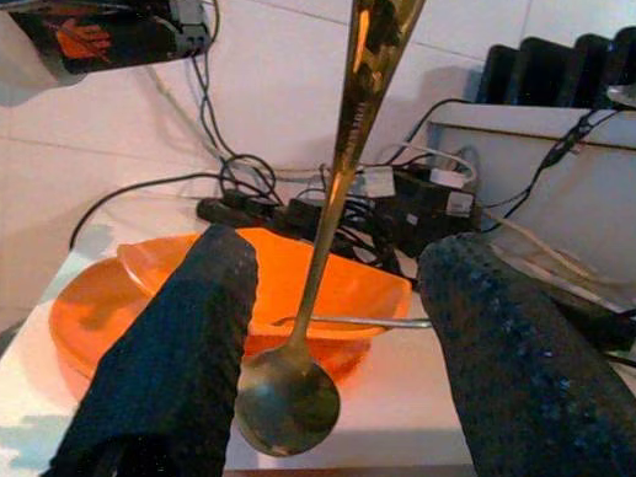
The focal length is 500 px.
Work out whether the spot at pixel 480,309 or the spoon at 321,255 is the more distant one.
The spoon at 321,255.
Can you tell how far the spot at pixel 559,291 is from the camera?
55.8 centimetres.
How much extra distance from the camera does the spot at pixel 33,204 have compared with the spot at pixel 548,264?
18.8 centimetres.
